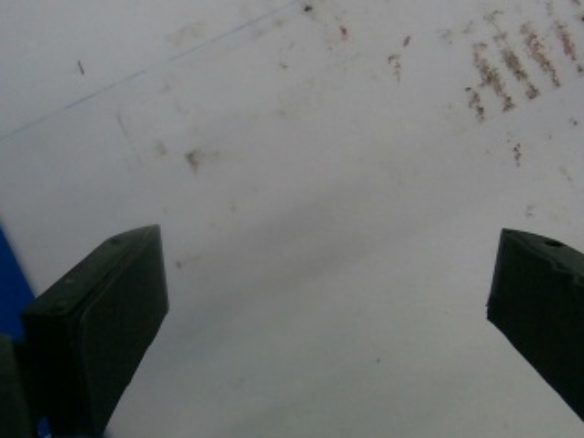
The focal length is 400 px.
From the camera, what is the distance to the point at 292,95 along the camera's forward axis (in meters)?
0.160

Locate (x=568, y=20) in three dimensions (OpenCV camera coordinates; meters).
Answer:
(0.114, -0.081, 0.163)

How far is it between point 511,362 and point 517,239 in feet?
0.356

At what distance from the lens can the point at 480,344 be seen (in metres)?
0.166

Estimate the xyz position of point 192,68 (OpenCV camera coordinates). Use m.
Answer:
(-0.040, -0.061, 0.159)

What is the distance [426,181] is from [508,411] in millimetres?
104

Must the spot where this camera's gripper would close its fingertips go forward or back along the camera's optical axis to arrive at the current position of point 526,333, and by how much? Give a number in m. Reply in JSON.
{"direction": "back", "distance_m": 0.030}

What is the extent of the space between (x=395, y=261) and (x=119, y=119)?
0.414 feet

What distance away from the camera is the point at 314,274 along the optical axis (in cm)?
16.3

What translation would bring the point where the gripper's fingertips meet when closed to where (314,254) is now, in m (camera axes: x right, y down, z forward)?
(0.001, 0.007, 0.049)

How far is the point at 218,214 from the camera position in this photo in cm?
16.1

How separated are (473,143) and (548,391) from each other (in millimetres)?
110

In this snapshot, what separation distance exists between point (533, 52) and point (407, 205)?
82mm

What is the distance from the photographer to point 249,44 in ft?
0.523

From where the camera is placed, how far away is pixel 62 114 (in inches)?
6.21

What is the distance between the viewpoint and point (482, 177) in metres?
0.164

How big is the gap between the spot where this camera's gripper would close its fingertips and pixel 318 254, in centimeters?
4.9

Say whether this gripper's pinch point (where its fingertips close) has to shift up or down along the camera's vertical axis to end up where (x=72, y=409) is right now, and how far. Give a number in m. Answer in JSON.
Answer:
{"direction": "down", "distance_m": 0.024}

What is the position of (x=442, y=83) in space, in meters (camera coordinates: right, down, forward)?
(0.061, -0.056, 0.162)

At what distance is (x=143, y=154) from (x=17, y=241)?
0.205 feet

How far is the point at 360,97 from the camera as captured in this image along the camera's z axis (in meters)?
0.161

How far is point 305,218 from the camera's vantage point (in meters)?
0.162
